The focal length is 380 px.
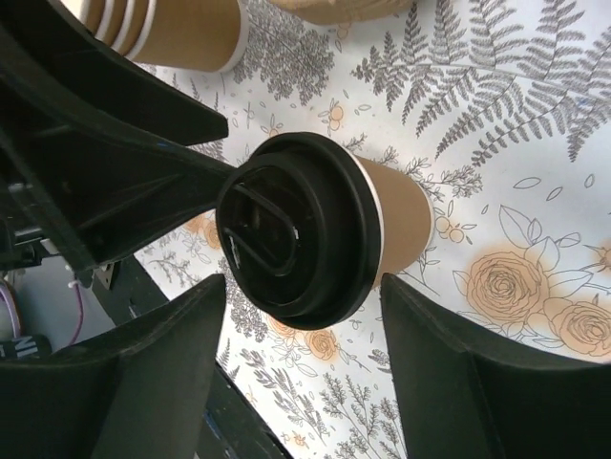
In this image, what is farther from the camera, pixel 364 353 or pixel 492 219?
pixel 364 353

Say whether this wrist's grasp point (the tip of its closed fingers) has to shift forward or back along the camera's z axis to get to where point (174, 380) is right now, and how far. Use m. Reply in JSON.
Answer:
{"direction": "back", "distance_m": 0.058}

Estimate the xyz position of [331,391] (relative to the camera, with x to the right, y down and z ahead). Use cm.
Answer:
(2.0, 12.3, 29.1)

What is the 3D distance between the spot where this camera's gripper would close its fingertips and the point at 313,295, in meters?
0.007

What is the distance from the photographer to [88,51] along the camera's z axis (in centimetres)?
17.5

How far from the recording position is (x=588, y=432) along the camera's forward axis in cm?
4.5

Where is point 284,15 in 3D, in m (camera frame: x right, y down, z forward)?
(-0.016, -0.164, 0.281)

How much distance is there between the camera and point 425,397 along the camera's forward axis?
0.307 feet

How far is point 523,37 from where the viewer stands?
18.8cm

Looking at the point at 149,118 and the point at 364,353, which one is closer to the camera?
the point at 149,118

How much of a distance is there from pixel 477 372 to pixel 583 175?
163 mm

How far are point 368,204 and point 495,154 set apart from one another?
10.4 centimetres

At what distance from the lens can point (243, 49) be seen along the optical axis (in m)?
0.308

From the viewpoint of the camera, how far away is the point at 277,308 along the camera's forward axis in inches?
6.51

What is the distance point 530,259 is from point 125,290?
0.470m

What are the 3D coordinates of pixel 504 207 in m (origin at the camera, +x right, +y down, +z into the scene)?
(0.107, -0.014, 0.202)

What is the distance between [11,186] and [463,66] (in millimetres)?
219

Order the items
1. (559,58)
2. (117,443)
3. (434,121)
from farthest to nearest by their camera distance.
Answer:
1. (434,121)
2. (559,58)
3. (117,443)

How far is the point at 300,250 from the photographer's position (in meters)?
0.154

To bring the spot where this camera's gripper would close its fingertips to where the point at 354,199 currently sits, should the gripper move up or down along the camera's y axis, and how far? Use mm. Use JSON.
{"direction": "up", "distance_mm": 32}

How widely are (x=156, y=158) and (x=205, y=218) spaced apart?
0.213 meters

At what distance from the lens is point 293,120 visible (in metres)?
0.286

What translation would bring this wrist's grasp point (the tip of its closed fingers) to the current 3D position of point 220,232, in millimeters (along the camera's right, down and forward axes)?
(-40, -20, 34)

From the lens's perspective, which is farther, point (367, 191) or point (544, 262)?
point (544, 262)

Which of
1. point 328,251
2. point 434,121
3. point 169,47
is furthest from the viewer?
point 169,47

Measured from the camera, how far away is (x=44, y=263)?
2.244 ft

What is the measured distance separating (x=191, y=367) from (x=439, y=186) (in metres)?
0.175
